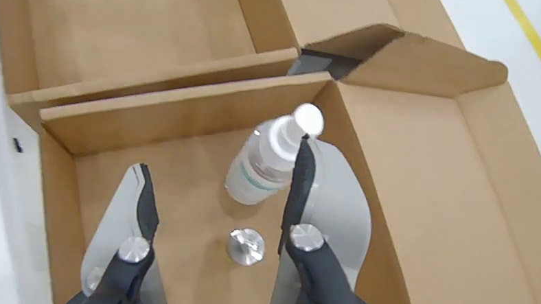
### If you spun the picture half a turn, which of the bottle at (266, 160) or the silver knob would sit lower in the frame?
the bottle

### To drag a selection box from the center of the silver knob to the center of the bottle at (266, 160) in top-origin pixel coordinates, would the y displacement be negative or positive?
negative

